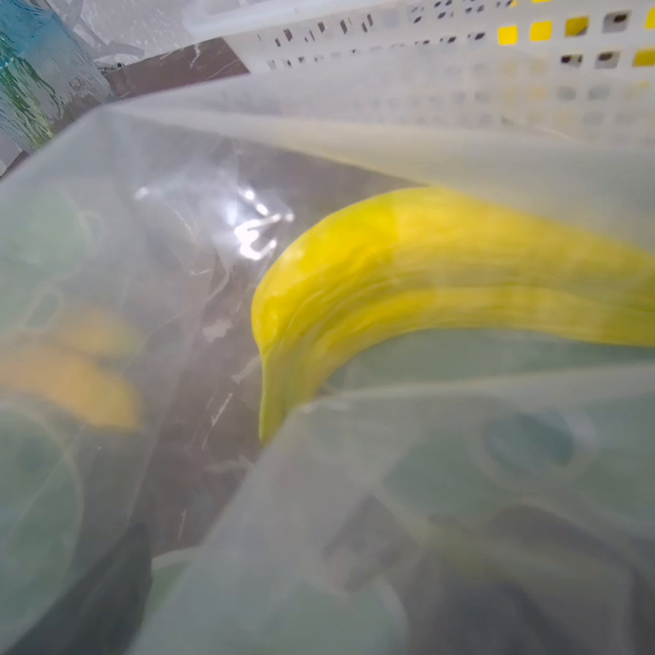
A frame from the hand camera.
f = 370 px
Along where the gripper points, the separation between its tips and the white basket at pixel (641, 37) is 0.09 metres.
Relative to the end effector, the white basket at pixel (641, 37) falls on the right.
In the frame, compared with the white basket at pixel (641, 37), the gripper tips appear lower.
